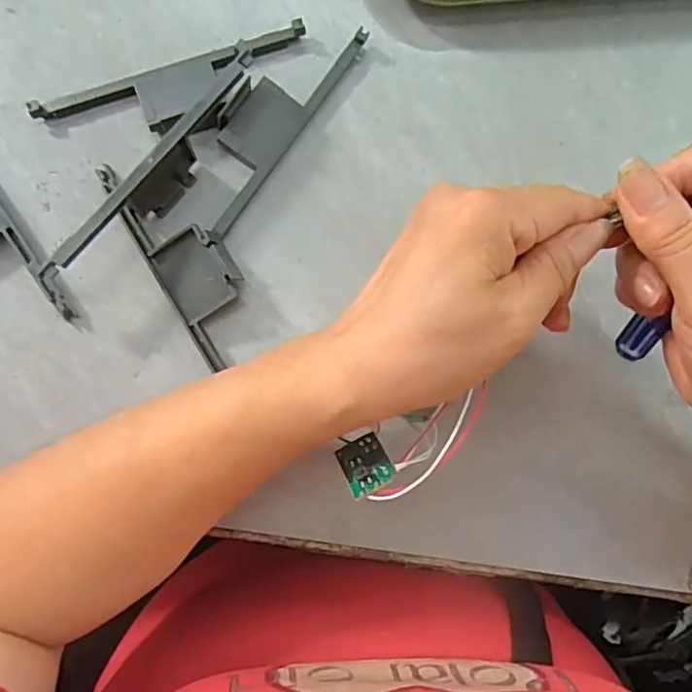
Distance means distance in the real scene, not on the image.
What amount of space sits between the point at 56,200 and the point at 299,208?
12.0 cm

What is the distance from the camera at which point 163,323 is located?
0.29 metres

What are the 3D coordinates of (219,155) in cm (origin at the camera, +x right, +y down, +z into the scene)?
(-6.4, -9.6, 30.2)

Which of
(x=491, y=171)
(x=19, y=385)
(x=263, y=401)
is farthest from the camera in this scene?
(x=491, y=171)

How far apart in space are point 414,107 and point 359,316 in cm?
15.0

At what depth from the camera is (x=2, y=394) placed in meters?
0.28

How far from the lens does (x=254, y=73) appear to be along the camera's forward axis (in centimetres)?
30.1

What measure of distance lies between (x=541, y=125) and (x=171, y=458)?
0.25 meters

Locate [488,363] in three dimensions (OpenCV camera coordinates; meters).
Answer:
(0.050, 0.006, 0.210)

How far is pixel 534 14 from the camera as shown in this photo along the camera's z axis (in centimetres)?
32.2

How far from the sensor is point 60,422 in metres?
0.28

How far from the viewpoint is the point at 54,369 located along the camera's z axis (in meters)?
0.28

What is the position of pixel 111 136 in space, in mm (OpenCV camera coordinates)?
(-117, -104, 297)

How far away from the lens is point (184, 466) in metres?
0.22

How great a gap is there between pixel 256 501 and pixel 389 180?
0.567 feet

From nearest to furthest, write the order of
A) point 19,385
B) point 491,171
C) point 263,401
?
point 263,401 → point 19,385 → point 491,171

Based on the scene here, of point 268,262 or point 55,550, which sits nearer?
point 55,550

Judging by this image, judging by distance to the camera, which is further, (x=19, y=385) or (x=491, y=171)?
(x=491, y=171)

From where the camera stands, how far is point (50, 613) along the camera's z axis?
219mm

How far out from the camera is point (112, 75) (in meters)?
0.30

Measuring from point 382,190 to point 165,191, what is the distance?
0.354 feet

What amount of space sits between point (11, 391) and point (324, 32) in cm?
23.8

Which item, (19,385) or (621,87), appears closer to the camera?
(19,385)
